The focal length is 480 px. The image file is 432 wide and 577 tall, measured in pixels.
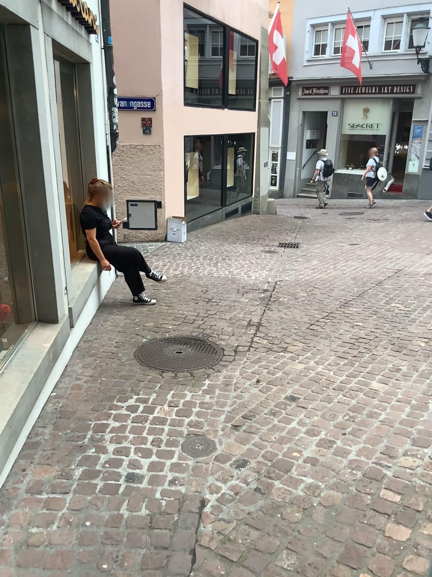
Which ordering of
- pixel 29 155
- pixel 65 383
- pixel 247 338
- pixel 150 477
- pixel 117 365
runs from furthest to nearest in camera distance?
pixel 247 338
pixel 117 365
pixel 65 383
pixel 29 155
pixel 150 477

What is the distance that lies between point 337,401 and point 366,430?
37cm

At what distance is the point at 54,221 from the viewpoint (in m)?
3.26

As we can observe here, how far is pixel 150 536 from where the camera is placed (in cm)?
202

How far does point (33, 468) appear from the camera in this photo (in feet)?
7.91

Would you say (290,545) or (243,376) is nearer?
(290,545)

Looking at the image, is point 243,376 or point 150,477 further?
point 243,376

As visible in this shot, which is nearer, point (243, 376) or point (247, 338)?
point (243, 376)

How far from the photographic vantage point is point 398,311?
474 cm

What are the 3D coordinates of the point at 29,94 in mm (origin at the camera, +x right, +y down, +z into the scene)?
(-1156, -1164, 2973)

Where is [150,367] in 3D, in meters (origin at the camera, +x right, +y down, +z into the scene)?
(-0.49, 0.65, 3.66)

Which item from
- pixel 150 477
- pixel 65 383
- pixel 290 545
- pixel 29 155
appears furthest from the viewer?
pixel 65 383

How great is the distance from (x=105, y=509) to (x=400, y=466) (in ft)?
4.66

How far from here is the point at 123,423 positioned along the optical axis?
112 inches

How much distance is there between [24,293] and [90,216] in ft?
5.39

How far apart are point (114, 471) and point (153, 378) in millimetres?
1081

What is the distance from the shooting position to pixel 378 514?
2.06 metres

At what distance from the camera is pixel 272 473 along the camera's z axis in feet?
7.88

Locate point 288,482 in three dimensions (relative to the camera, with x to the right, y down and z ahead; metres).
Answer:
(0.35, 0.97, 2.32)

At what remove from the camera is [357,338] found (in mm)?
4105

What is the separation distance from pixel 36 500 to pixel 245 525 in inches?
37.8

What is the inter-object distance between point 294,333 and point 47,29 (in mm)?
3054

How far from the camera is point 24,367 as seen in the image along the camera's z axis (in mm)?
2811
